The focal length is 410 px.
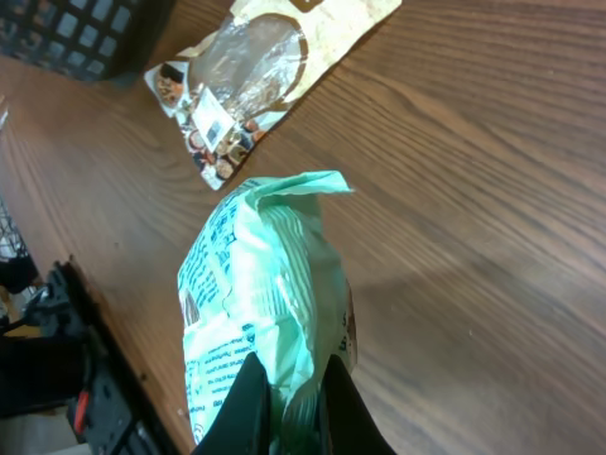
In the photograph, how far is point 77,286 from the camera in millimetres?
512

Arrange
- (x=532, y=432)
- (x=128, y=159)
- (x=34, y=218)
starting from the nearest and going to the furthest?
(x=532, y=432) < (x=128, y=159) < (x=34, y=218)

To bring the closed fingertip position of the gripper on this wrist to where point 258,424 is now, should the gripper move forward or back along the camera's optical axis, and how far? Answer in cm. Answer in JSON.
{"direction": "back", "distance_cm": 3.3}

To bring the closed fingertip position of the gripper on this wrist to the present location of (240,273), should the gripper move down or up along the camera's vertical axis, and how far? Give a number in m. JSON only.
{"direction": "up", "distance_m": 0.024}

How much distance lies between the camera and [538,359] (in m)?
0.228

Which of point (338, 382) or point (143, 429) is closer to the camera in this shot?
point (338, 382)

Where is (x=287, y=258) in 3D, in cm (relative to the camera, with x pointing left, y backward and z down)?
(0.3, -8.9, 0.7)

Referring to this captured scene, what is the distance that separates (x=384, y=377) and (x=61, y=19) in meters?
0.456

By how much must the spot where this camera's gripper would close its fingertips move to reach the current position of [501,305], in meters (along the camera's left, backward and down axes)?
(-0.118, -0.148, 0.012)

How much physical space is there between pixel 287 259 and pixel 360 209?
22.5 cm

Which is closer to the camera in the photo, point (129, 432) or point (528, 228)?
point (528, 228)

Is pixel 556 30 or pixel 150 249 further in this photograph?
pixel 150 249

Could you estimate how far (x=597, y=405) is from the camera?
0.688 ft

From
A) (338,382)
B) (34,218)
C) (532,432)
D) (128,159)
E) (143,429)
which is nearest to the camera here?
(338,382)

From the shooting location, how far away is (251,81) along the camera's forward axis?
0.356 m

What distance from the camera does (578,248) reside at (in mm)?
226

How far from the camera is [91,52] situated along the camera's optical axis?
45.5 cm

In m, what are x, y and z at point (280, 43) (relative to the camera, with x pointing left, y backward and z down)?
(0.019, -0.343, -0.155)

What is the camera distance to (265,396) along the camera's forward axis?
7.2 cm

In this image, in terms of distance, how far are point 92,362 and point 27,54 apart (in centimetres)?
32.6

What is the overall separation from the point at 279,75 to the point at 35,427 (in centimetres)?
225.1

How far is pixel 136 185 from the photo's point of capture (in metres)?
0.479

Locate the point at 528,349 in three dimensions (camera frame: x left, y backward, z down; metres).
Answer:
(-0.129, -0.231, 0.070)

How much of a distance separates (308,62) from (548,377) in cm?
28.0

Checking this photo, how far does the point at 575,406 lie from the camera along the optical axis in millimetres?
215

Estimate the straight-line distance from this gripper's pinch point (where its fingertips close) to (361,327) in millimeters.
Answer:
204

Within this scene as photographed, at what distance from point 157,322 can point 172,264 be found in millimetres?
61
